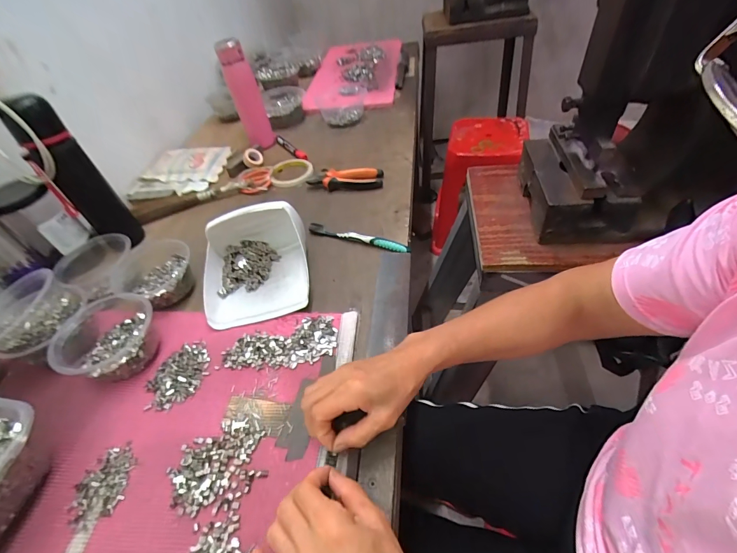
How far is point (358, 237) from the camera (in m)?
0.582
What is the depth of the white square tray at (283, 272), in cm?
52.2
